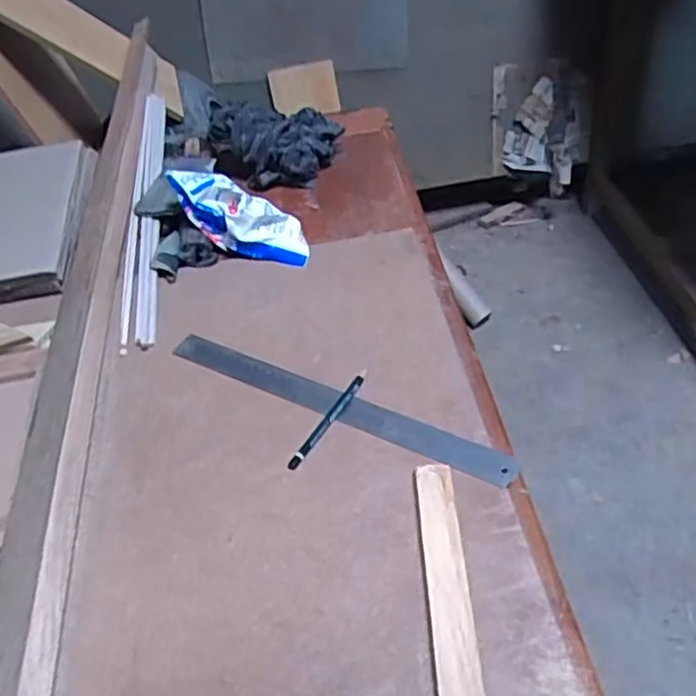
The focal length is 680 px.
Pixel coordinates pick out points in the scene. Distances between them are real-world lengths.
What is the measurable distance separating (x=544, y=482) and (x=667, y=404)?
1.166 ft

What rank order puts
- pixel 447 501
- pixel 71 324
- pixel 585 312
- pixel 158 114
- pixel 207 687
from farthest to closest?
pixel 585 312 → pixel 158 114 → pixel 71 324 → pixel 447 501 → pixel 207 687

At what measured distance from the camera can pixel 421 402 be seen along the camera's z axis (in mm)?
566

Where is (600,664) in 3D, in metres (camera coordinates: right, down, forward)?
(0.415, 0.519, 1.124)

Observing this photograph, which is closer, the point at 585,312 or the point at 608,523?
the point at 608,523

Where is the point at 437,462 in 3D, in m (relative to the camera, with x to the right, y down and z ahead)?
(0.068, 0.088, 0.524)

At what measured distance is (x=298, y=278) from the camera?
0.691m

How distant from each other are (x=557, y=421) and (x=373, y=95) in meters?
0.888

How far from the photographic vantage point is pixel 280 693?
0.420 meters

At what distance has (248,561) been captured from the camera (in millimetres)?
484

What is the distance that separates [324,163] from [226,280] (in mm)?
229

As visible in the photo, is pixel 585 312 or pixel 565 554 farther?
pixel 585 312

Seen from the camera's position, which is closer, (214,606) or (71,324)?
(214,606)

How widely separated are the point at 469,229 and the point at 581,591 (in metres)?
1.057

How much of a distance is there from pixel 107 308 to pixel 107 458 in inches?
6.61

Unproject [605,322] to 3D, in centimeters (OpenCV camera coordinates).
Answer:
(63.0, -6.2, 167.7)

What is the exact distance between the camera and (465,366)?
0.595 meters

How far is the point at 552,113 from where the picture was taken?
174.8 cm

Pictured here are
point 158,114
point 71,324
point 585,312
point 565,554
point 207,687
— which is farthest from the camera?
point 585,312

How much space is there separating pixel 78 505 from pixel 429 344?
12.65 inches

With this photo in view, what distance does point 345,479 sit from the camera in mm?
521

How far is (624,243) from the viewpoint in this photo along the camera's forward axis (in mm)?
1727

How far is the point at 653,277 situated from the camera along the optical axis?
1.655 meters
